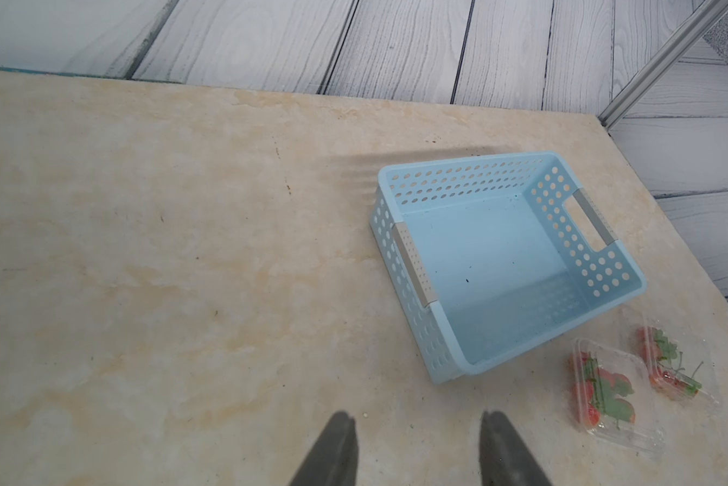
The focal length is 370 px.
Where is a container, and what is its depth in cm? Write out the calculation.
Position in the image: (611, 393)
Edges: (602, 438), (634, 355)
Span in the image = √((634 − 602)² + (438 − 355)²) = 89 px
Actual span ≈ 10.0 cm
Depth = focal length × actual span ÷ span in the image = 370 × 10.0 ÷ 89 = 41.6 cm
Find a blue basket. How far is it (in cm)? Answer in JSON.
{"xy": [499, 273], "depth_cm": 46.1}
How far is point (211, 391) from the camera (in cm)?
29.4
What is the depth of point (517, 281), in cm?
46.4
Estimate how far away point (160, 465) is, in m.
0.260
